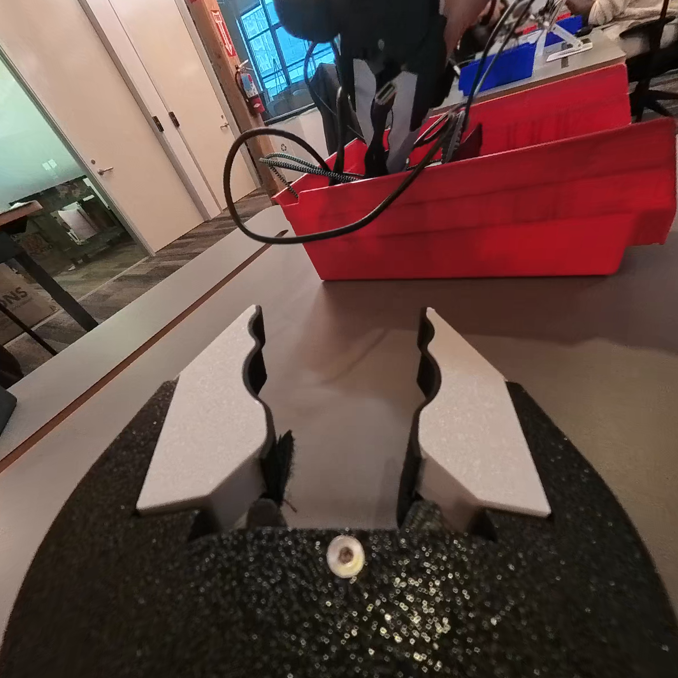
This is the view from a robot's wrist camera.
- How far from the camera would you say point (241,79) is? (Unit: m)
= 2.891
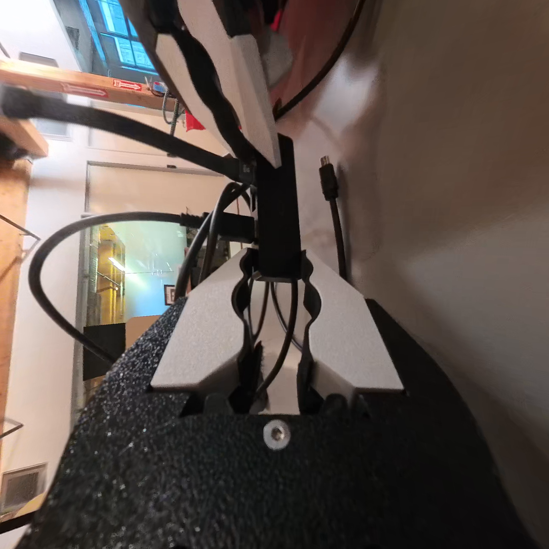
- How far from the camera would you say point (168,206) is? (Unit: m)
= 4.019
